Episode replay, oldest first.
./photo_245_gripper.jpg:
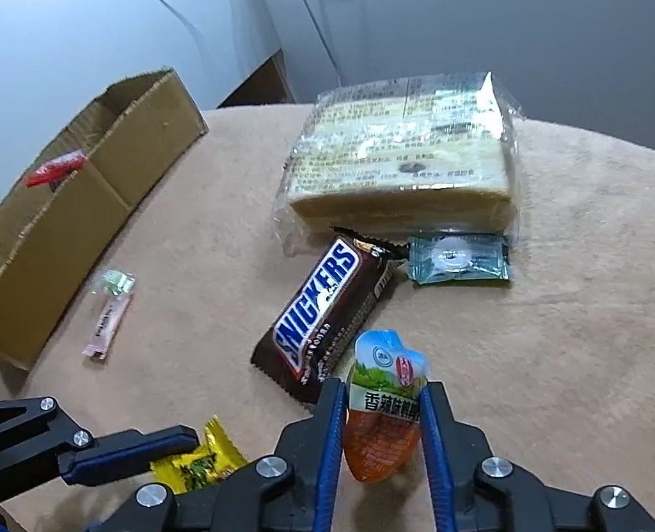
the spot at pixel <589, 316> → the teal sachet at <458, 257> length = 2.4 inches
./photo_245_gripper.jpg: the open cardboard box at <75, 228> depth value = 9.3 inches
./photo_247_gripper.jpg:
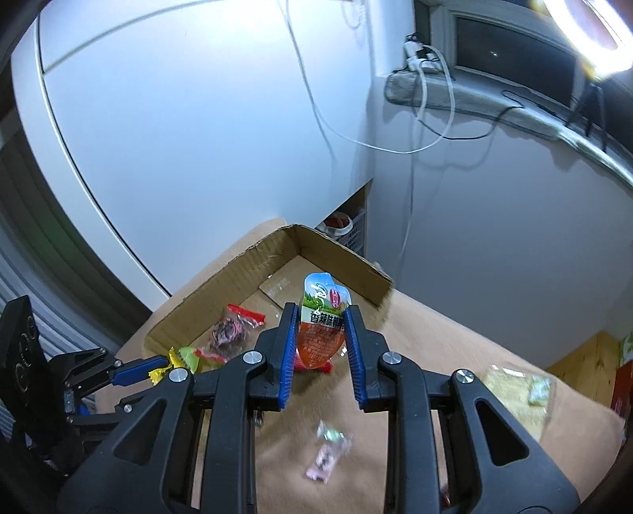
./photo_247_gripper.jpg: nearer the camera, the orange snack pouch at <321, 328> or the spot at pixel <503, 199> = The orange snack pouch at <321, 328>
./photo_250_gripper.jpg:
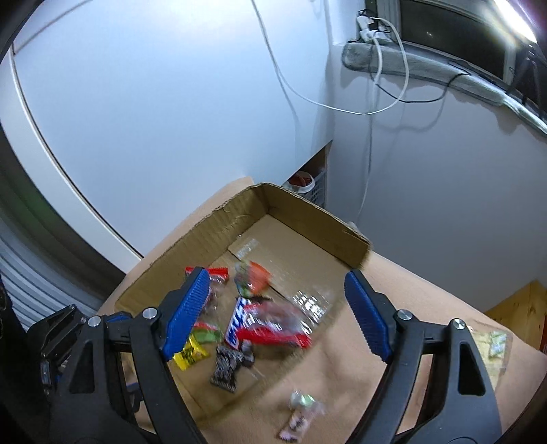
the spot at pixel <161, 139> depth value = 9.9 inches
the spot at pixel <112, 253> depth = 9.7 inches
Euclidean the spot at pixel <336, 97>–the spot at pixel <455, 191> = 17.3 inches
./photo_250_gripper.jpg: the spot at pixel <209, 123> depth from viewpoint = 11.9 inches
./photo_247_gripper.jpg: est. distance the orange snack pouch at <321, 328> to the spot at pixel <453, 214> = 24.3 inches
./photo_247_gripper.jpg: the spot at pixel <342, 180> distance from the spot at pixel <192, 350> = 19.7 inches
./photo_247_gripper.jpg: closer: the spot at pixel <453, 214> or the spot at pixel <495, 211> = The spot at pixel <495, 211>
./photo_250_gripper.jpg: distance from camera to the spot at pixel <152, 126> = 9.2 inches
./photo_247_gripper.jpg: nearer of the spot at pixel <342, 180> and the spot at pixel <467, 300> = The spot at pixel <342, 180>
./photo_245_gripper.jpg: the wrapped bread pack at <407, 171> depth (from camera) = 6.6 inches
